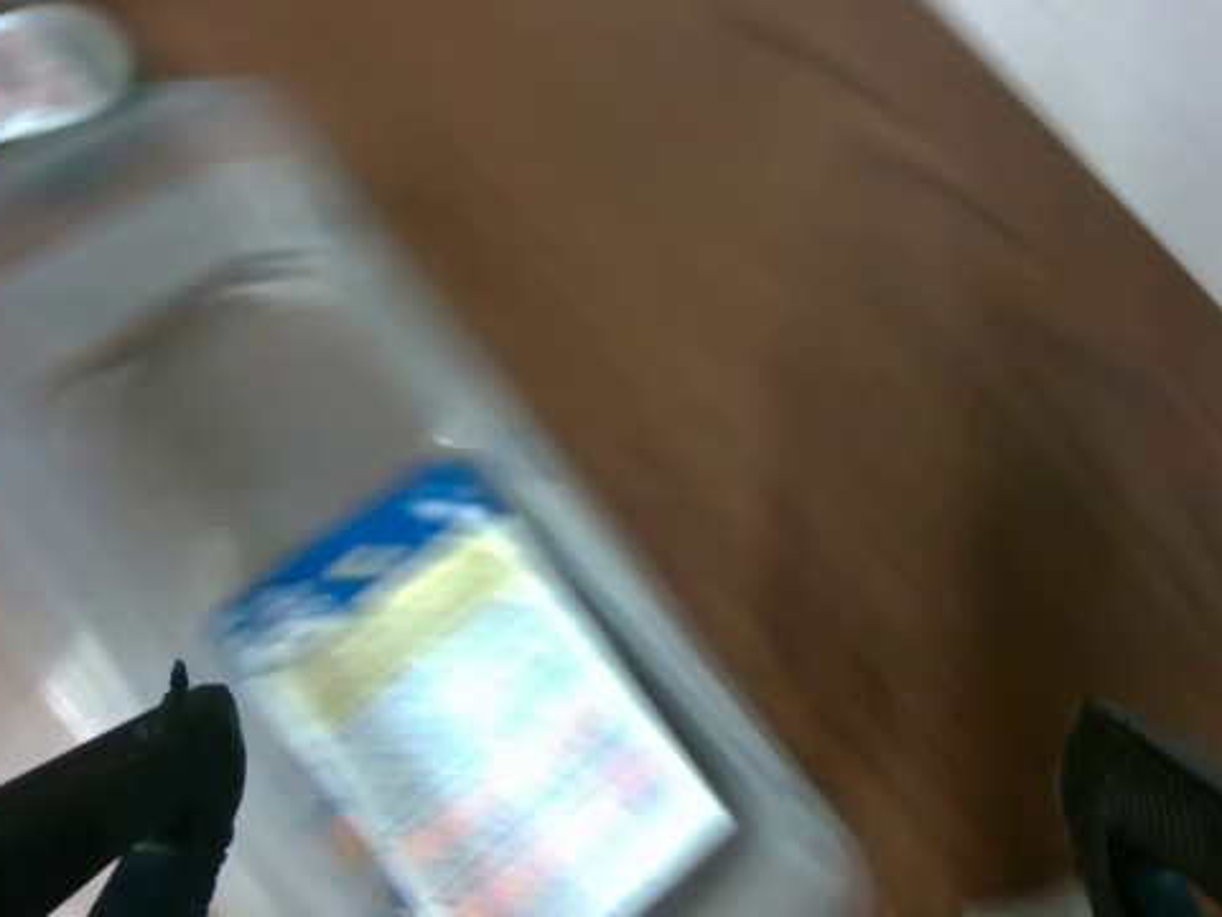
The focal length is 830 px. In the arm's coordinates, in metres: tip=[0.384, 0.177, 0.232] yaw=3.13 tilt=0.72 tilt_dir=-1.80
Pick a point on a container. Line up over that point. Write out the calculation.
Container: at (161, 365)
Spot straight below the gripper: (545, 708)
Gap right in the image ~ -0.154 m
Gap up in the image ~ 0.129 m
Image right, in the arm's axes = (cos(yaw), sin(yaw)) = (cos(3.13), sin(3.13)) = (-1.000, 0.012)
Image up, in the arm's axes = (-sin(yaw), cos(yaw)) = (-0.012, -1.000)
Move = gap right * image right + gap up * image up = -0.154 * (-1.000, 0.012) + 0.129 * (-0.012, -1.000) = (0.152, -0.131) m
Goal = tip + move = (0.384, 0.177) + (0.152, -0.131) = (0.536, 0.046) m
Length of the move = sqrt(0.152**2 + (-0.131)**2) = 0.201 m
Lined up before the move (within 0.02 m)? 0.201 >= 0.02, so no
